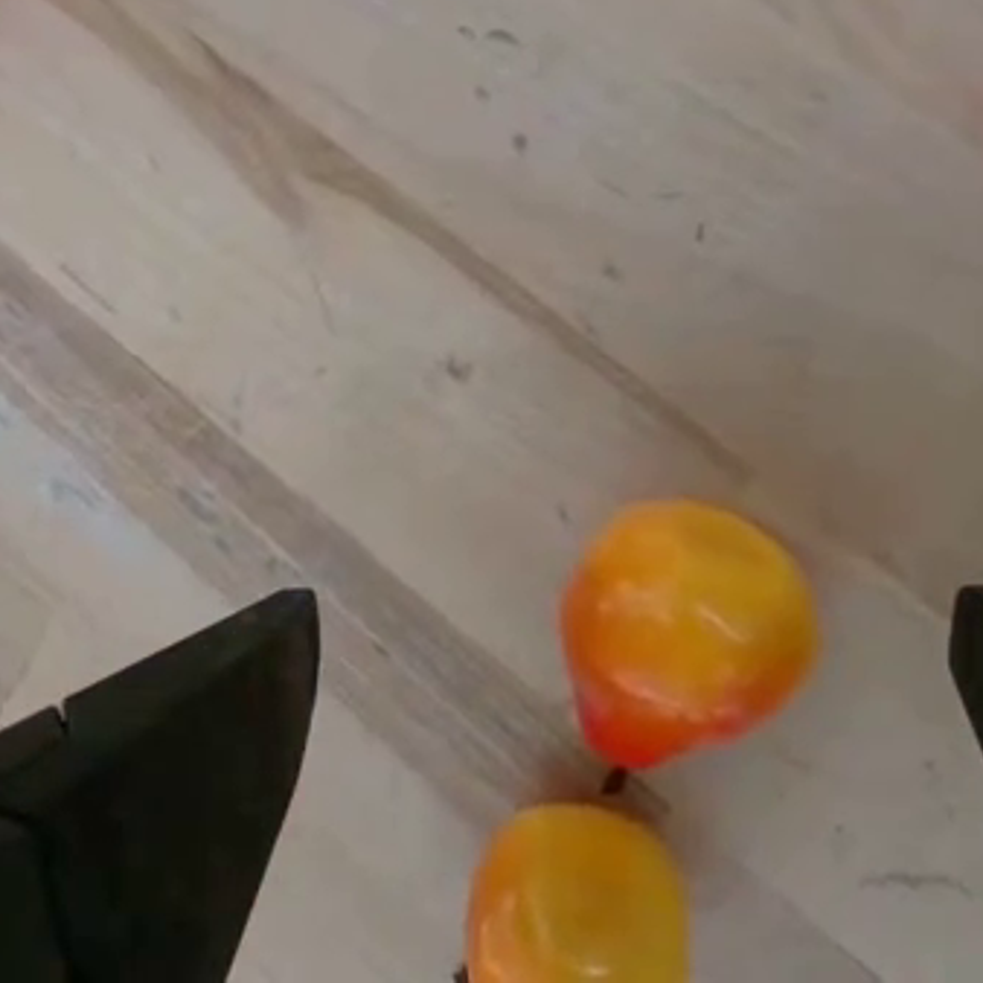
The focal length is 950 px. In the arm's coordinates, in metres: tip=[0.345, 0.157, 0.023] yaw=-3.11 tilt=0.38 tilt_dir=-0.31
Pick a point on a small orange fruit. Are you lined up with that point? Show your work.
Small orange fruit: at (690, 606)
Going straight down, the gripper lands at: (635, 631)
Error right in the picture: about 0.006 m
Error up in the picture: about 0.004 m
Picture right, in the arm's axes = (cos(yaw), sin(yaw)) = (cos(-3.11), sin(-3.11)) = (-1.000, -0.032)
Picture up, in the arm's axes = (-sin(yaw), cos(yaw)) = (0.032, -1.000)
Move = error right * picture right + error up * picture up = 0.006 * (-1.000, -0.032) + 0.004 * (0.032, -1.000) = (-0.006, -0.004) m
New position = tip + move = (0.345, 0.157) + (-0.006, -0.004) = (0.339, 0.153) m
Distance to move = sqrt((-0.006)^2 + (-0.004)^2) = 0.007 m
Lined up (within 0.02 m)? 0.007 < 0.02, so yes
